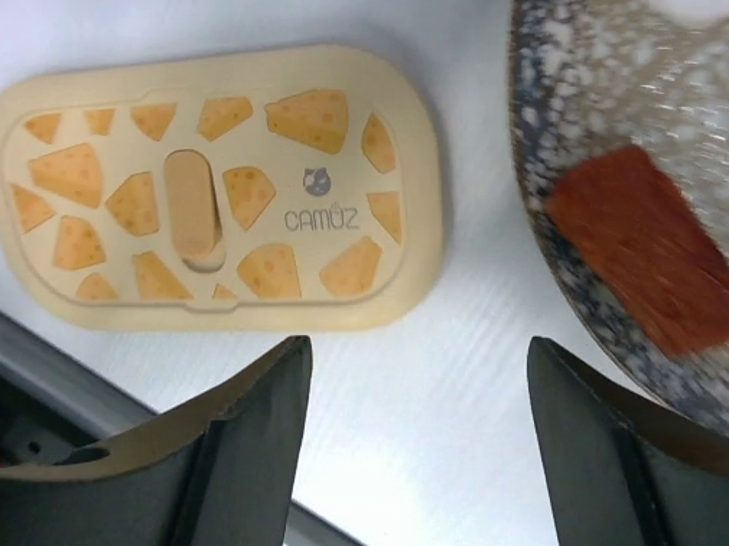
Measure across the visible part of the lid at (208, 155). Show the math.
Actual size ~ 10.0 cm
Edges: (199, 60), (225, 328)
Size in the image = sqrt((225 - 199)**2 + (328 - 60)**2) = 269 px
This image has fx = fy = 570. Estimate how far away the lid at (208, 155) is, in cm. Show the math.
Depth = focal length * actual size / size in the image = 570 * 10.0 / 269 = 21.2 cm
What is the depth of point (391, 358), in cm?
22.4
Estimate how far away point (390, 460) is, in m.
0.24
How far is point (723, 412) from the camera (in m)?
0.19
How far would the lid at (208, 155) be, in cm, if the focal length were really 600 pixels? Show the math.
Depth = focal length * actual size / size in the image = 600 * 10.0 / 269 = 22.3 cm
